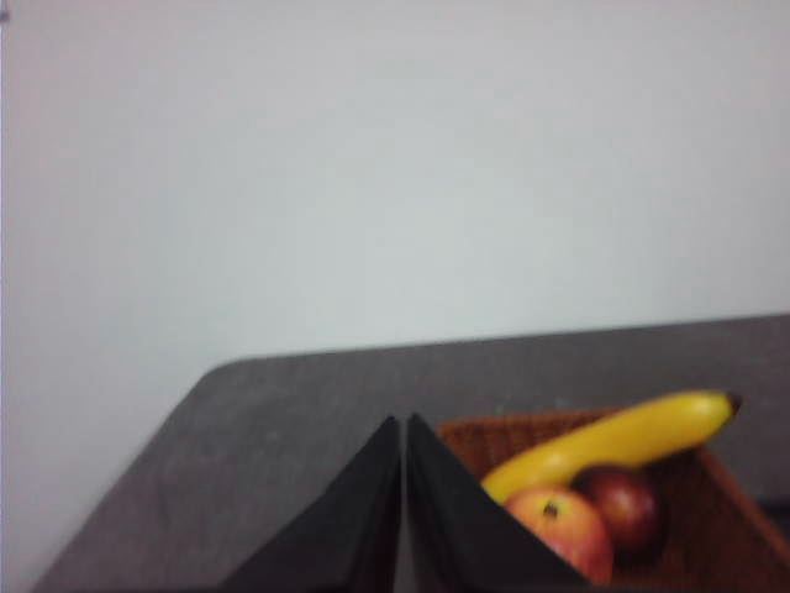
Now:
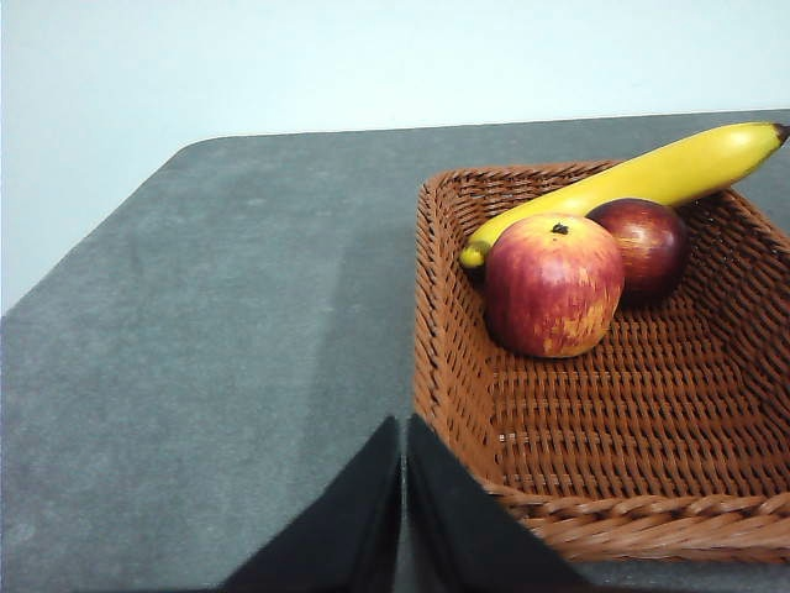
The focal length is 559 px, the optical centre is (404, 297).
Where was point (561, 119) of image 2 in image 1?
[548, 333]
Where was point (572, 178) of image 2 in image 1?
[559, 430]
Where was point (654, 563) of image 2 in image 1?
out of view
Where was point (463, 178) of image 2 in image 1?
[464, 430]
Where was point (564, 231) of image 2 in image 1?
[554, 512]
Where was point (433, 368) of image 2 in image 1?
out of view
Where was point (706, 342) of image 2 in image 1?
out of view
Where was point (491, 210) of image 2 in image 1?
[492, 459]
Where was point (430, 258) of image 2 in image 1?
hidden
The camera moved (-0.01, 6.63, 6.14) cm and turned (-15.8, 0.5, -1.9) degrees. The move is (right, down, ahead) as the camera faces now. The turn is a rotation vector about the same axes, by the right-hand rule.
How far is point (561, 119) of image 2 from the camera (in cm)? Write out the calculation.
Match in image 1: (548, 333)
Lens distortion: small
Without the rotation = (548, 333) rotated by (15.8, -0.5, 1.9) degrees = (547, 182)
Disparity in y = 182 - 119 = 63 px
Pixels from centre = 182 - 297 = -115 px
Depth = (focal length * move down - pixels from centre * move ahead) / disparity = (559 * 6.63 - (-115) * 6.14) / 63 = (3706.17 - (-706.1)) / 63 = 4412.27 / 63 = 70.0 cm
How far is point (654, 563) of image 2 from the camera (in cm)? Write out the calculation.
Match in image 1: out of view, so can't triangulate
Estimated depth ~ 21.2 cm
